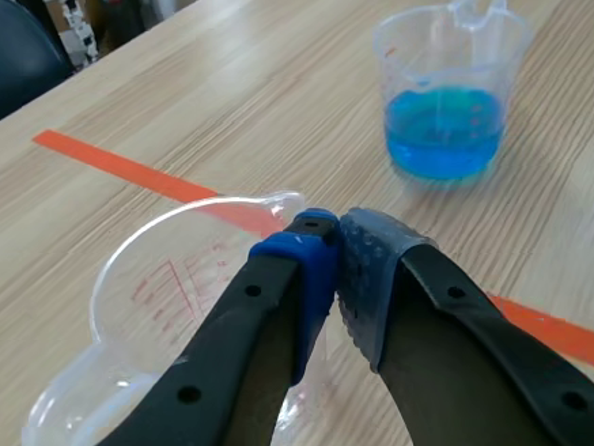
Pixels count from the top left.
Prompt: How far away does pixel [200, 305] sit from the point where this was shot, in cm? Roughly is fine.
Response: approximately 26 centimetres

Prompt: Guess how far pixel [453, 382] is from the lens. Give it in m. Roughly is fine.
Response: approximately 0.08 metres

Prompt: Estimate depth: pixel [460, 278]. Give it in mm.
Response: approximately 91 millimetres

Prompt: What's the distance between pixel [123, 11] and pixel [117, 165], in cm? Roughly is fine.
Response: approximately 215 centimetres

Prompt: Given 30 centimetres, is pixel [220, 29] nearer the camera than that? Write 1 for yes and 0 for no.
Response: 0

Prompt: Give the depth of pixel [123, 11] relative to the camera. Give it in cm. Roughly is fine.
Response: approximately 231 centimetres

